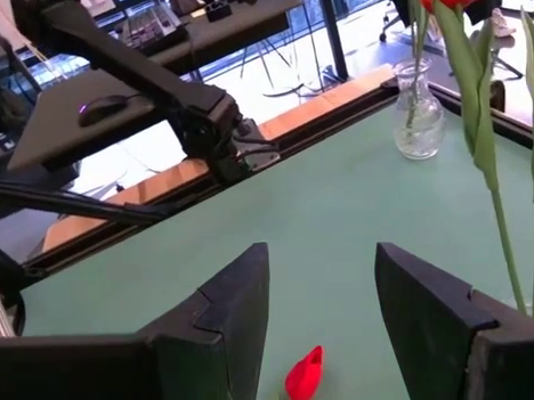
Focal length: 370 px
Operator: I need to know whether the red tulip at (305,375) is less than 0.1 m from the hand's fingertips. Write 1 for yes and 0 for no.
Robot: 0
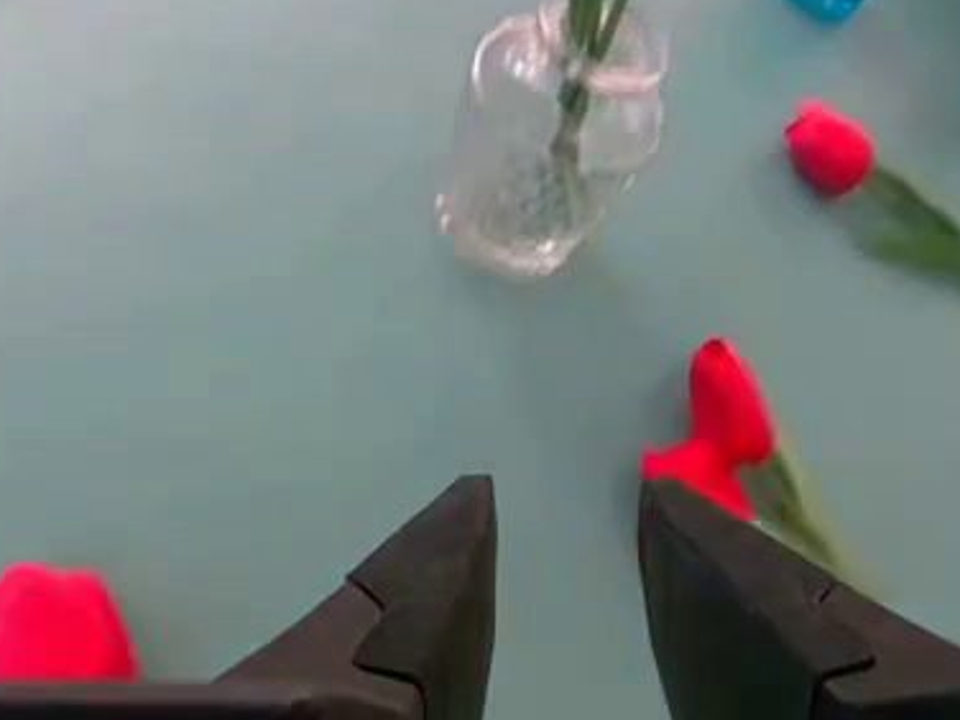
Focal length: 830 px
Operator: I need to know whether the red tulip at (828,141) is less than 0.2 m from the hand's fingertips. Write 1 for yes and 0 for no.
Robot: 0
